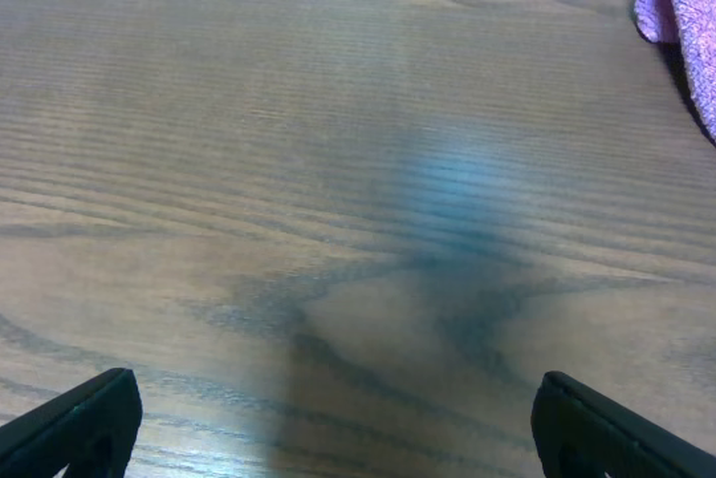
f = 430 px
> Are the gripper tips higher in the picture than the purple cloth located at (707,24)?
no
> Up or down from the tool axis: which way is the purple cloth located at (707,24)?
up
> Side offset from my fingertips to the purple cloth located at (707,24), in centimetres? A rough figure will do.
right 22 centimetres
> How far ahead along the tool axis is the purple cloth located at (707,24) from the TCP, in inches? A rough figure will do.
approx. 8 inches
